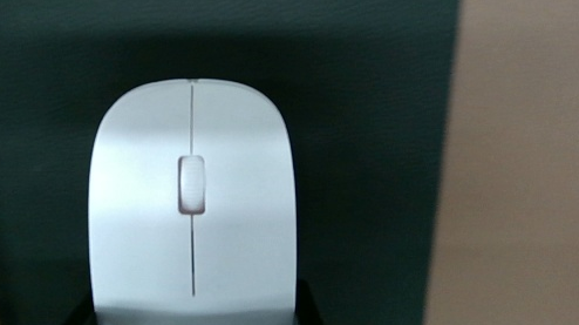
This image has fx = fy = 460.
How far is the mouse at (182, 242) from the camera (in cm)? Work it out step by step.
Actual span ≈ 5.8 cm
Edges: (89, 242), (295, 242)
Span in pixels = 295 - 89 = 206 px
Distance = focal length × actual span / span in pixels = 460 × 5.8 / 206 = 13.0 cm
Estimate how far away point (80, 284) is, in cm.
16.6
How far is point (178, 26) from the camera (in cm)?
13.9
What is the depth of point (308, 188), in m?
0.156
